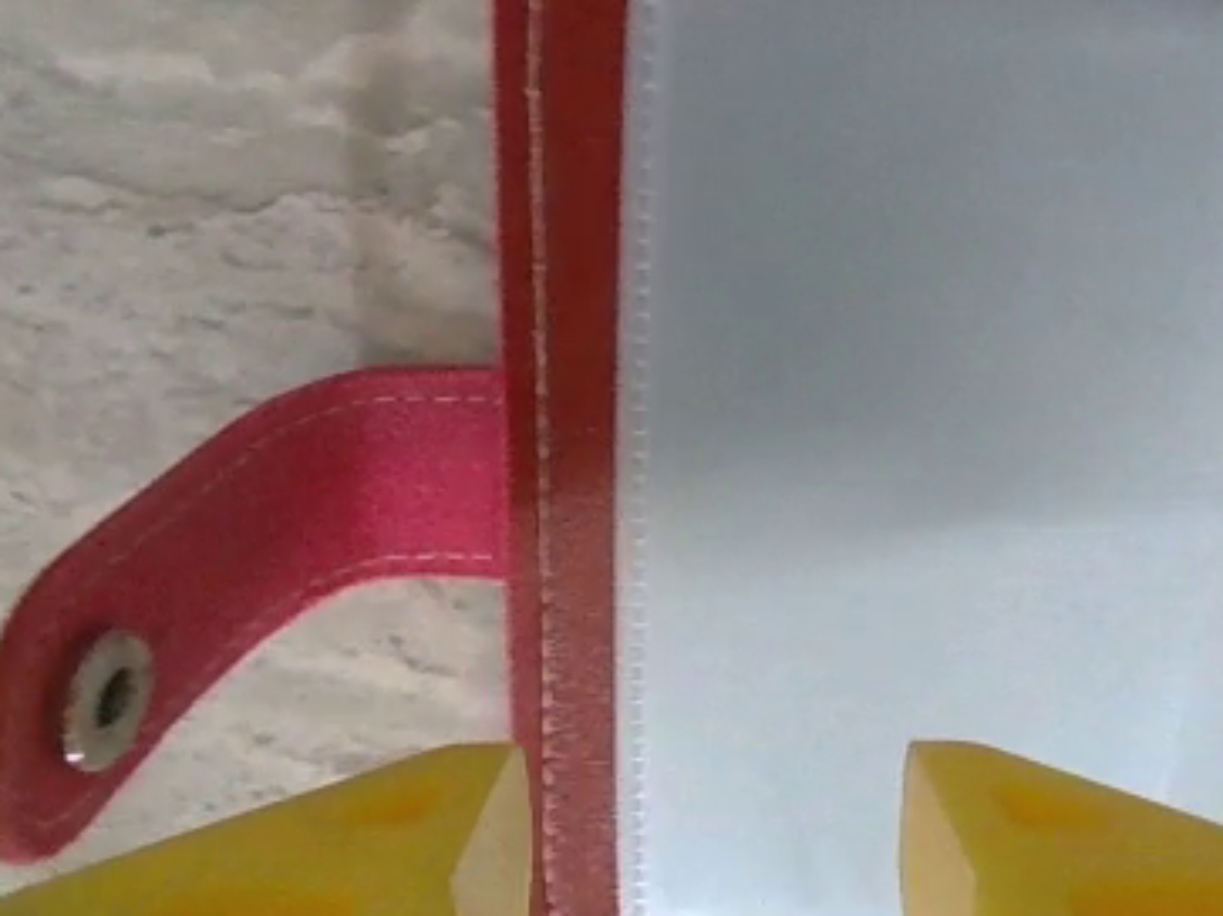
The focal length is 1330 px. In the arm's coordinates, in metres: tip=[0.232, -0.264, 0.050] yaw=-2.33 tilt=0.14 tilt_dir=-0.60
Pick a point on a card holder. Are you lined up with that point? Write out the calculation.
Card holder: at (560, 351)
Where the gripper would land: (718, 615)
Error right in the picture ≈ -0.014 m
Error up in the picture ≈ 0.024 m
Picture right, in the arm's axes = (cos(yaw), sin(yaw)) = (cos(-2.33), sin(-2.33)) = (-0.688, -0.725)
Picture up, in the arm's axes = (-sin(yaw), cos(yaw)) = (0.725, -0.688)
Move = error right · picture right + error up · picture up = -0.014 · (-0.688, -0.725) + 0.024 · (0.725, -0.688) = (0.027, -0.006) m
Target = tip + move = (0.232, -0.264) + (0.027, -0.006) = (0.259, -0.270) m
Distance to move = √(0.027² + (-0.006)²) = 0.028 m
Lined up (within 0.02 m)? 0.028 ≥ 0.02, so no
